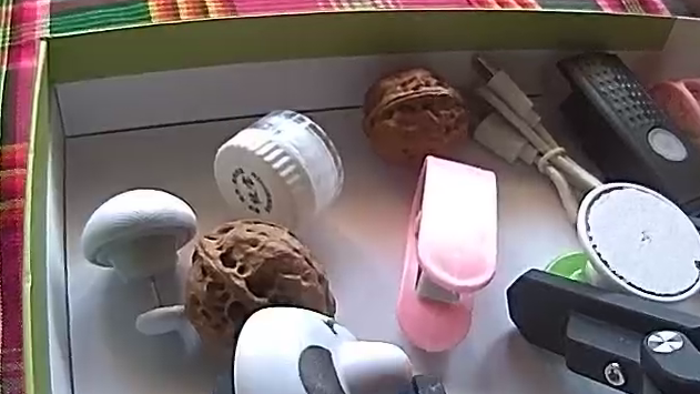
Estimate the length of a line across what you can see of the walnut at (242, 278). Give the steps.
Physical span ≈ 2.7 cm
Endpoints: (184, 296), (314, 258)
Apparent span = √((314 - 184)² + (296 - 258)²) = 135 px
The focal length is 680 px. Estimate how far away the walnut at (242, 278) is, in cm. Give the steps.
Distance = focal length × physical span / apparent span = 680 × 2.7 / 135 = 13.6 cm
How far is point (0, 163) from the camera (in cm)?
17.6
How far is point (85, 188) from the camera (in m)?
0.171
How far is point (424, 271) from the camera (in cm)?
13.9
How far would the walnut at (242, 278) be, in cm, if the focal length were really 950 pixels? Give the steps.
Distance = focal length × physical span / apparent span = 950 × 2.7 / 135 = 19.0 cm
